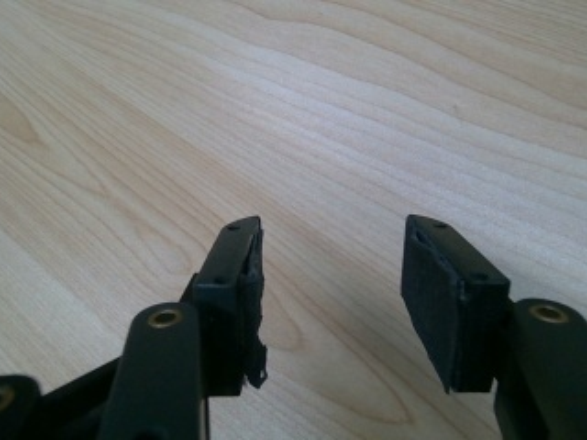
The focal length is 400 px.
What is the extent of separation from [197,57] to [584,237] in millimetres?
170

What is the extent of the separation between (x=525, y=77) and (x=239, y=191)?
0.386ft

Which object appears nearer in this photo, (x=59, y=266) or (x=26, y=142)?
(x=59, y=266)

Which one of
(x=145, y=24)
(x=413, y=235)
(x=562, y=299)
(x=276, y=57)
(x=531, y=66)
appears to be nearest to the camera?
(x=413, y=235)

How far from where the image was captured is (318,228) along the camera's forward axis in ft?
0.47

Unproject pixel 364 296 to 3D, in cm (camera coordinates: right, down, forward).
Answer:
(2.4, 2.6, 13.4)

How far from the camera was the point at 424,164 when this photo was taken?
145 millimetres

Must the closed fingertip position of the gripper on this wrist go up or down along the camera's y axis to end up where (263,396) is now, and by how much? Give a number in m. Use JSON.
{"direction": "down", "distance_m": 0.049}

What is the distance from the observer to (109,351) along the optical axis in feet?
0.47

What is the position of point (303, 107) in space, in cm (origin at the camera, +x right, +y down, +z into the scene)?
(0.4, -4.6, 16.3)

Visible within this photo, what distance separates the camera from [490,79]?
15.2cm

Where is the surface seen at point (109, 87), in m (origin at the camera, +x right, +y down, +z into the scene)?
(-0.087, -0.063, 0.188)

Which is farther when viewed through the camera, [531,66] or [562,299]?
[531,66]

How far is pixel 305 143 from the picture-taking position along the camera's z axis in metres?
0.16

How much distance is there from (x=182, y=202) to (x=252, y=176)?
0.098 feet

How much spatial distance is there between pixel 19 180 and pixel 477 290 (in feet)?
0.63

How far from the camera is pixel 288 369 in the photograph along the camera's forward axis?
0.13m

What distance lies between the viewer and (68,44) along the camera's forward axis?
8.01 inches

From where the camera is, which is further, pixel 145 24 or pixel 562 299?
pixel 145 24

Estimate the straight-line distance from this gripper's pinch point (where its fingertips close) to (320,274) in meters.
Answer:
0.03

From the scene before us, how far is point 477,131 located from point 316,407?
0.11 m

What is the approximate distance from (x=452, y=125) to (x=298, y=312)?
0.294ft

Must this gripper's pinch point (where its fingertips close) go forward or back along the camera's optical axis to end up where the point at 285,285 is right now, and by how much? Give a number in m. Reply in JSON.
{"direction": "forward", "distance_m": 0.028}

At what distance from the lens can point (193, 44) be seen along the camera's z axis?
0.19 meters

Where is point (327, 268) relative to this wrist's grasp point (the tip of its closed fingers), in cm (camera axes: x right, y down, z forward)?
(0.1, 0.8, 2.7)

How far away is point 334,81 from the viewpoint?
0.17m

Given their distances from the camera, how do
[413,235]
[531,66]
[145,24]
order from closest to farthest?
[413,235]
[531,66]
[145,24]
